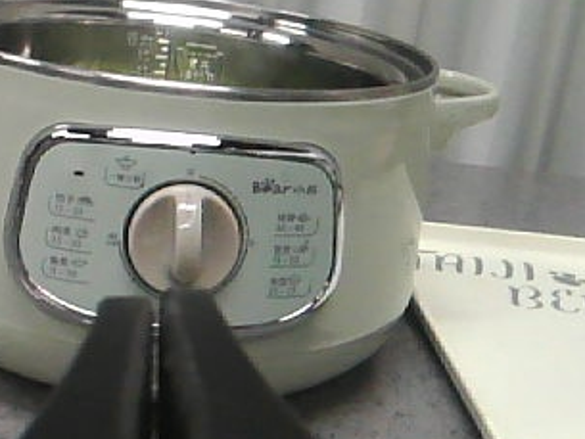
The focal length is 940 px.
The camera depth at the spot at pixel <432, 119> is 41.1 centimeters.
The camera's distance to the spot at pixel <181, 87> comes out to 31.8 centimeters.
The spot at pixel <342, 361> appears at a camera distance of 39.2 centimeters.
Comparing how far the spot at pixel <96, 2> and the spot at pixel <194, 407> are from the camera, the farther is the spot at pixel <96, 2>.
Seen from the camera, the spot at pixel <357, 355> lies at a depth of 39.9 centimeters.
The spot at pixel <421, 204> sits 41.4 centimeters from the camera.
